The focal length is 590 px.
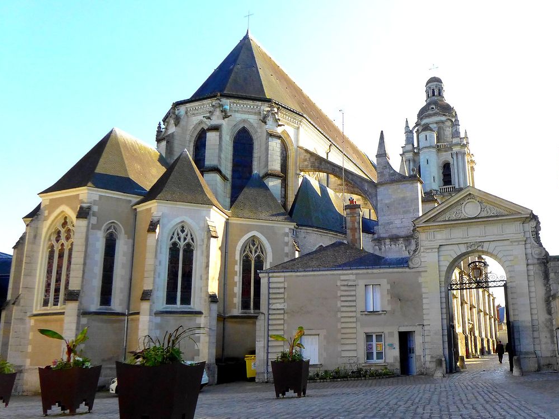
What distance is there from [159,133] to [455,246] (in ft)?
58.1

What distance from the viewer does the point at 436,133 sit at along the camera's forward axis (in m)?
51.9

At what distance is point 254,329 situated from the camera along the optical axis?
78.1 feet

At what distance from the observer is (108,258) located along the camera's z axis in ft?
72.4

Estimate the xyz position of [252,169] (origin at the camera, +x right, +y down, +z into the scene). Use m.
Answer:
(-1.34, -1.99, 29.05)

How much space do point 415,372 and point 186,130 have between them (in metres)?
16.9

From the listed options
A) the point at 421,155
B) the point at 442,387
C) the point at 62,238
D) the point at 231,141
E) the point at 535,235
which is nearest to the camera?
the point at 442,387

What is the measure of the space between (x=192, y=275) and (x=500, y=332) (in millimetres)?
44756

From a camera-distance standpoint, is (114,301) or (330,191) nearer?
(114,301)

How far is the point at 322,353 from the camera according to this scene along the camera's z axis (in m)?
19.9

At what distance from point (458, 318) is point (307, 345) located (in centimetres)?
1252

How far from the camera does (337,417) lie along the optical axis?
324 inches

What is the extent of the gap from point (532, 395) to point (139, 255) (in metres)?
14.9

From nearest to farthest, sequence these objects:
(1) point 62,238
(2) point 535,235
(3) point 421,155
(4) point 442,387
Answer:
1. (4) point 442,387
2. (2) point 535,235
3. (1) point 62,238
4. (3) point 421,155

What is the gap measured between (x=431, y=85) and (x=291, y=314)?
131ft

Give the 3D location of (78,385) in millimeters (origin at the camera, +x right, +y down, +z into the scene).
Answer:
(-3513, 3075, 10275)

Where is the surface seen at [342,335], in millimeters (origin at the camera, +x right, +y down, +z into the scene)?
(2138, 4286, 19937)

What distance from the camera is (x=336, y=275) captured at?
2053 cm

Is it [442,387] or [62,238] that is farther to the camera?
[62,238]

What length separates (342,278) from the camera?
20452mm

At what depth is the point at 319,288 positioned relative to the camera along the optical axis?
20546 millimetres

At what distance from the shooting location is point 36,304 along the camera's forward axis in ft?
72.5
